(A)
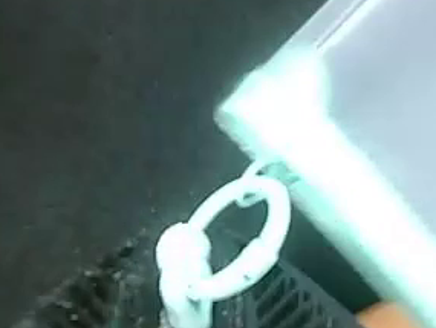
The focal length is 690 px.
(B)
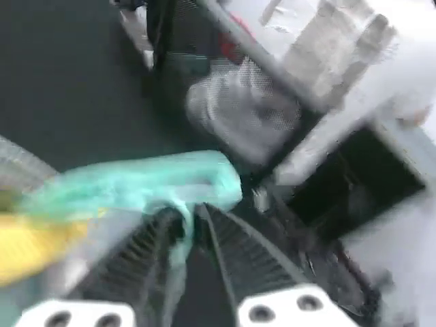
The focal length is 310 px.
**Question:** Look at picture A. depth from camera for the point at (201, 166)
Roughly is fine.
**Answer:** 18 cm.

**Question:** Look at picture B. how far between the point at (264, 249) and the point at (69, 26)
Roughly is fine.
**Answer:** 61 cm.

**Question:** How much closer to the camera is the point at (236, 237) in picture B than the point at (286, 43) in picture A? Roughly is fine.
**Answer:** 7 cm.

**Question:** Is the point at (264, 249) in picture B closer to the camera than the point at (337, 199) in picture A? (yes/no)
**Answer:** Yes.

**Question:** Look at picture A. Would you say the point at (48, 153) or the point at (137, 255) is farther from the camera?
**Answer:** The point at (48, 153).

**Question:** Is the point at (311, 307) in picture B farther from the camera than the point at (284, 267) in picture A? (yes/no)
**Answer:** No.

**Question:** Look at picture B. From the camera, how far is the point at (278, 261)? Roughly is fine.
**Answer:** 9 cm.

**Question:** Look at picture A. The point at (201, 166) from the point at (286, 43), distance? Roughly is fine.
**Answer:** 4 cm.

